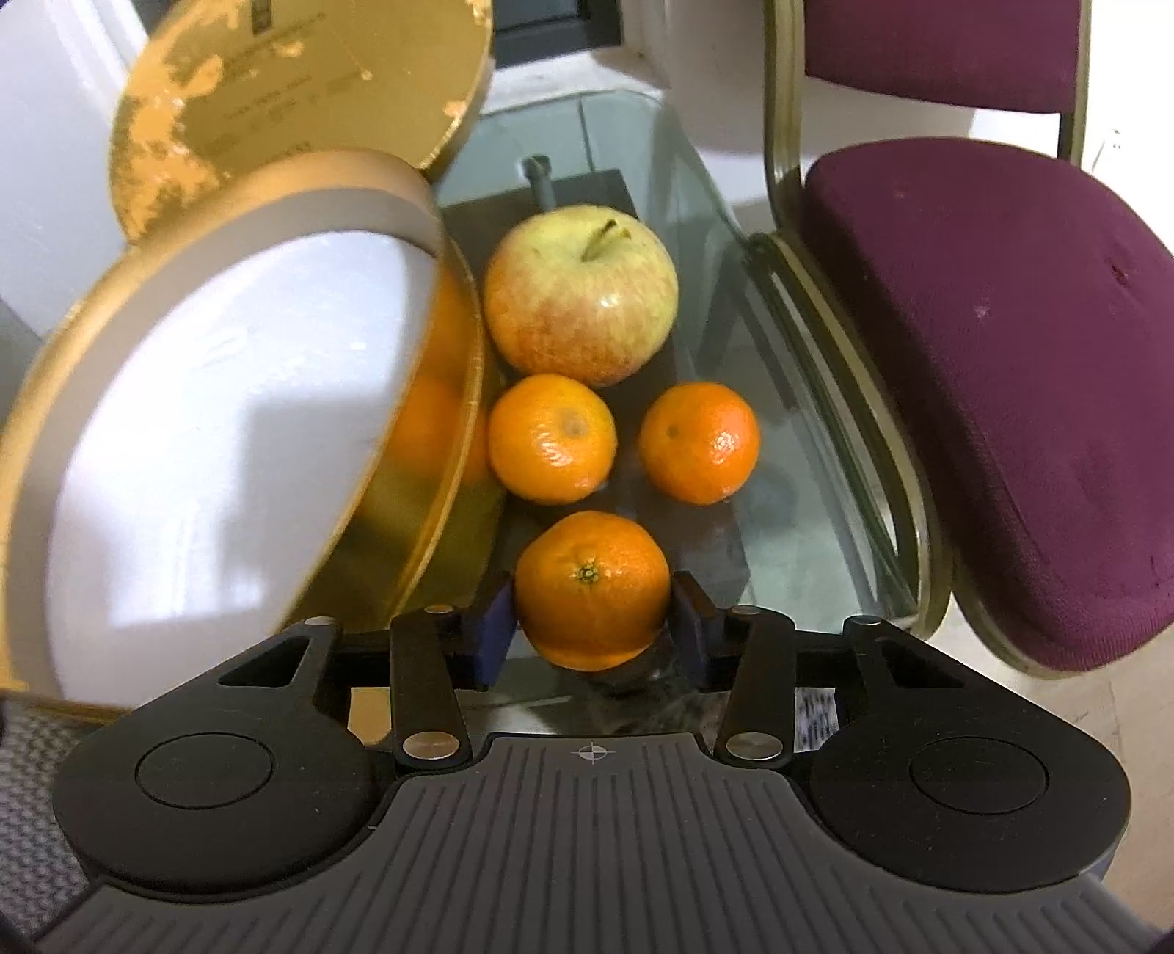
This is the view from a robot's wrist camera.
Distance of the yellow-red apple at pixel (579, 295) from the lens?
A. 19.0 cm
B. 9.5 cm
A
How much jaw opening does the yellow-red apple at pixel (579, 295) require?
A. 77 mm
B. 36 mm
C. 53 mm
A
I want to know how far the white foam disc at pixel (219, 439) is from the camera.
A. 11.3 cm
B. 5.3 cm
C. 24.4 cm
C
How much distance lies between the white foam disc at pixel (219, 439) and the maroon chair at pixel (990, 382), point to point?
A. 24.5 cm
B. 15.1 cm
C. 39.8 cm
C
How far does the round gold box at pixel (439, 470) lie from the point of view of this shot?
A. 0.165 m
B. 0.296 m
A
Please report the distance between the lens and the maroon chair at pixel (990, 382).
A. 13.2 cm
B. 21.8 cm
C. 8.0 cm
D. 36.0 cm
B
